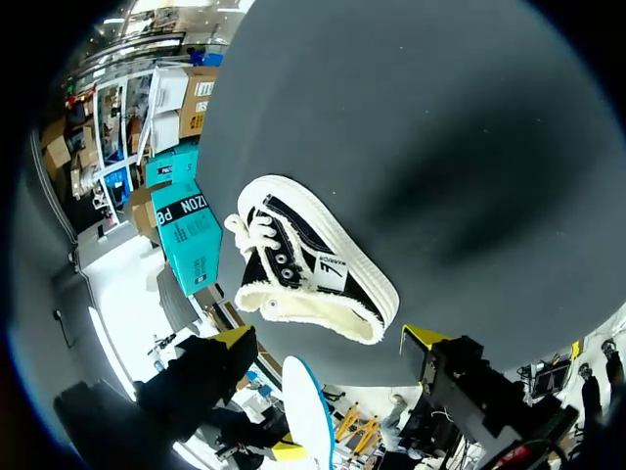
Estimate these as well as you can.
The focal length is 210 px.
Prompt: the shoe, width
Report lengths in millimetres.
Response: 139

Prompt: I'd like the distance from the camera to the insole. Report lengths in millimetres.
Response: 165

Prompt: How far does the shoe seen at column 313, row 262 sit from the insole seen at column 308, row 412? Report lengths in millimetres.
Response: 163

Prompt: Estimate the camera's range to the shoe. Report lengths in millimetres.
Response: 210

